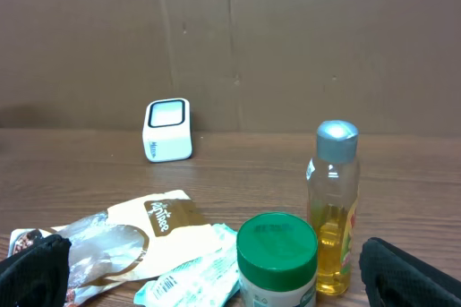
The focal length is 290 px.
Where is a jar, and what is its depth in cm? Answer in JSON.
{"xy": [277, 243], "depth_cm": 22.6}
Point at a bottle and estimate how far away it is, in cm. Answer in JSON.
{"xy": [333, 172], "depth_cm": 22.8}
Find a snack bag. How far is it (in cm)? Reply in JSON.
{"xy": [138, 239], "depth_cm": 32.3}
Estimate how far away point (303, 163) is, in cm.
50.9
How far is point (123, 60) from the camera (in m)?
0.664
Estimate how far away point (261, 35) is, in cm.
55.4
